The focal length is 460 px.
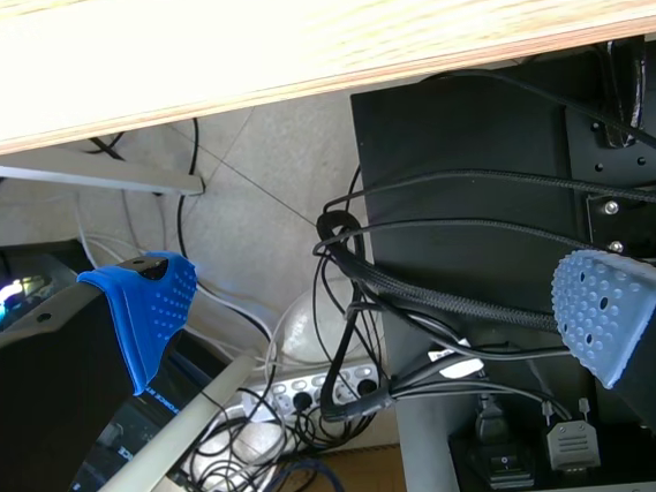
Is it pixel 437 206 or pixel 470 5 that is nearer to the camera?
pixel 470 5

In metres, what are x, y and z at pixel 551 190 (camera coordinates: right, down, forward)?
(0.174, -0.043, 0.348)

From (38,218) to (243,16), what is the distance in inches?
39.77

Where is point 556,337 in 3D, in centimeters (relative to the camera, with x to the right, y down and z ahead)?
(17.8, 7.1, 34.7)

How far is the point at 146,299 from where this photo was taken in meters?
0.095

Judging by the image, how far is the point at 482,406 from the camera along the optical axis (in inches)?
13.80

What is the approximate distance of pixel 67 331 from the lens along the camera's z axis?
0.074 m

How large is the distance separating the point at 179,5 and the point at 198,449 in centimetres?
94.5

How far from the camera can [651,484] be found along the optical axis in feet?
0.941

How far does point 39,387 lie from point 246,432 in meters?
0.926

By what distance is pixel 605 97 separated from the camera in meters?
0.327

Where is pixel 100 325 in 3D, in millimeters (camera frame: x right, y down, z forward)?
(-41, 15, 83)

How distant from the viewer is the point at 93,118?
14.6 centimetres

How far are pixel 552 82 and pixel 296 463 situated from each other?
748 mm

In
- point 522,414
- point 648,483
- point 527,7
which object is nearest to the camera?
point 527,7

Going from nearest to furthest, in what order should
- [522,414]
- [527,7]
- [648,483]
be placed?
[527,7], [648,483], [522,414]

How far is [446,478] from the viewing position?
38.5 cm

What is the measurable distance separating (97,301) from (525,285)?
341mm

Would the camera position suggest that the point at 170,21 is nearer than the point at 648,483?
Yes

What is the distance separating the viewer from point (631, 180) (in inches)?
13.10

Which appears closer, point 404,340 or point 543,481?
point 543,481

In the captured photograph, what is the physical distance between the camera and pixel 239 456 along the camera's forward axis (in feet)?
3.006

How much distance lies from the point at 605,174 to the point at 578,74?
3.11 inches
